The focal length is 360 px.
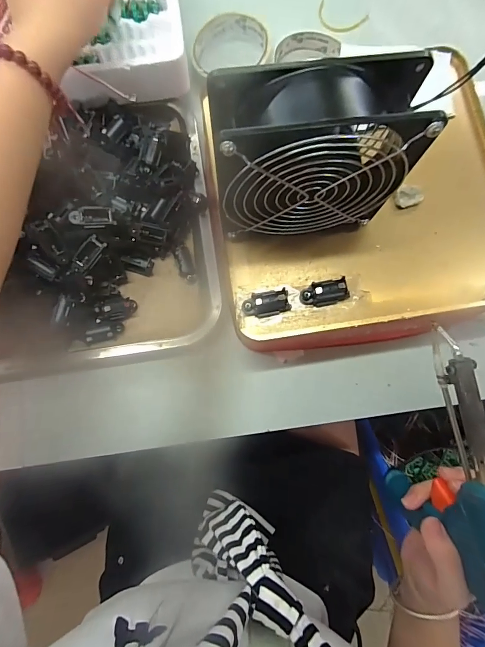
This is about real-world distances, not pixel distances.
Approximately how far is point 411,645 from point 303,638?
14.3 cm

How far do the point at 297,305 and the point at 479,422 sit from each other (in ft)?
0.467

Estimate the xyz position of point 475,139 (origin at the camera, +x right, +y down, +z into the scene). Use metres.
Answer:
(0.198, -0.156, 0.303)

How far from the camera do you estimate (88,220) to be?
310 mm

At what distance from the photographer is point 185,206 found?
333 mm

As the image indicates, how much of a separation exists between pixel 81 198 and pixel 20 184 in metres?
0.066

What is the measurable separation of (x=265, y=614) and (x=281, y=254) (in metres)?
0.276

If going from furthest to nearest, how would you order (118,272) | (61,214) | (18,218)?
1. (118,272)
2. (61,214)
3. (18,218)

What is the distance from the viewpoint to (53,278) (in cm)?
30.1

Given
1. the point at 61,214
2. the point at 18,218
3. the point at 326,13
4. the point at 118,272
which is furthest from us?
the point at 326,13

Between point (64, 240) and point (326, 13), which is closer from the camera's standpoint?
point (64, 240)

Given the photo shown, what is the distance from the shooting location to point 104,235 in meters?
0.314

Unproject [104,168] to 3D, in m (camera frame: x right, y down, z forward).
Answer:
(-0.123, -0.138, 0.317)

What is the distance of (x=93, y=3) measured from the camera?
0.275 m

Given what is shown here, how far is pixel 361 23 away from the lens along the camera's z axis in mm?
402

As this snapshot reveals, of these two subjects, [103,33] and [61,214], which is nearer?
[61,214]

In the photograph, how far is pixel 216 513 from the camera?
0.359 m

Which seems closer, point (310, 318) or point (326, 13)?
point (310, 318)

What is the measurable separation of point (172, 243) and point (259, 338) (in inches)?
5.34

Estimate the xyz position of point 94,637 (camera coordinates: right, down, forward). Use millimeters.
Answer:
(-86, 182, 207)

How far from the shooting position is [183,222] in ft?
1.114

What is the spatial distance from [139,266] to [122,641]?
27.4 centimetres

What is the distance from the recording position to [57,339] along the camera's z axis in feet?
1.035
